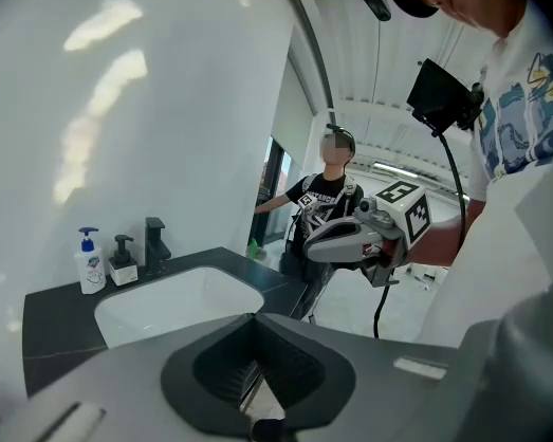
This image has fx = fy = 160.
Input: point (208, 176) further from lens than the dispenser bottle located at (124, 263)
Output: Yes.
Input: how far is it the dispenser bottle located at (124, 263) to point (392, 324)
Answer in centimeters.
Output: It comes to 274 centimeters.
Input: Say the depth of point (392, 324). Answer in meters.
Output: 1.69 meters from the camera.
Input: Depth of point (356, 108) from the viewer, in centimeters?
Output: Point (356, 108) sits about 205 centimeters away.
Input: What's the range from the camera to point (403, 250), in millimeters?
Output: It's roughly 182 millimeters from the lens.
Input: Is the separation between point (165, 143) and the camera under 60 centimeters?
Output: Yes.
